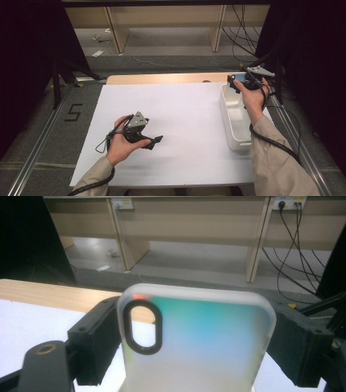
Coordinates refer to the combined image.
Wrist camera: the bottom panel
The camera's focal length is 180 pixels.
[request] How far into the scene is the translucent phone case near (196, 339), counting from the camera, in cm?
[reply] 8.3 cm or so.
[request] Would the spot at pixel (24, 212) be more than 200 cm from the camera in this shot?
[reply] No.
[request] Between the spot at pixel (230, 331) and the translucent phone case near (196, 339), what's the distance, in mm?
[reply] Roughly 16 mm in a straight line.
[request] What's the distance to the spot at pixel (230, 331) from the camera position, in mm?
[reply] The spot at pixel (230, 331) sits about 80 mm away.
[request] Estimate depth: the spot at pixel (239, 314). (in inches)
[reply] Its depth is about 3.0 in.
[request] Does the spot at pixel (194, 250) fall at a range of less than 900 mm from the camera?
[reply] No.
